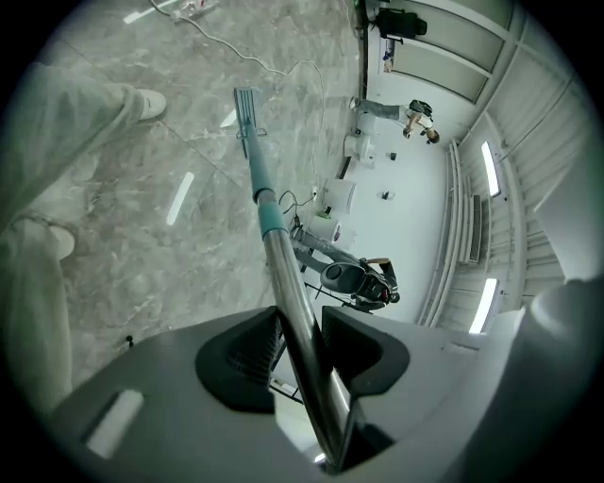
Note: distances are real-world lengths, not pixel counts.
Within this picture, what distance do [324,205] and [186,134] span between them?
2391 millimetres

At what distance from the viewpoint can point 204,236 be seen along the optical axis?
62.5cm

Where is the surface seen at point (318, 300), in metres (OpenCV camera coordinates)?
(0.309, 1.086, 2.428)

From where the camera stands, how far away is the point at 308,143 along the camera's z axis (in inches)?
46.61

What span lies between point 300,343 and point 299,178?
140.4 cm

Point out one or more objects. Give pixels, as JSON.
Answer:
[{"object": "steel pole", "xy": [282, 282]}]

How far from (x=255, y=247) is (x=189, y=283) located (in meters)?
0.539

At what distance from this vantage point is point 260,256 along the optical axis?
1190mm

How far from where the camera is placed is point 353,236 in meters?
2.335

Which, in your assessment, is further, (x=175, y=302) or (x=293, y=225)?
(x=293, y=225)

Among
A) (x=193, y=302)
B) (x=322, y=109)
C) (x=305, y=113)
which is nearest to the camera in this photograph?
(x=193, y=302)

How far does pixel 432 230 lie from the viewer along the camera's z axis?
2276mm

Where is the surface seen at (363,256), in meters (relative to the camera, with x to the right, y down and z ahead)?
(1.198, 0.309, 2.590)

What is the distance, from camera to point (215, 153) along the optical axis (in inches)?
19.89

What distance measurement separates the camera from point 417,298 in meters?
2.143

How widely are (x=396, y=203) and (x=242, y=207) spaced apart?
298.7cm

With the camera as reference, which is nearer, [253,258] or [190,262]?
[190,262]

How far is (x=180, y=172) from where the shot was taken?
0.410 m
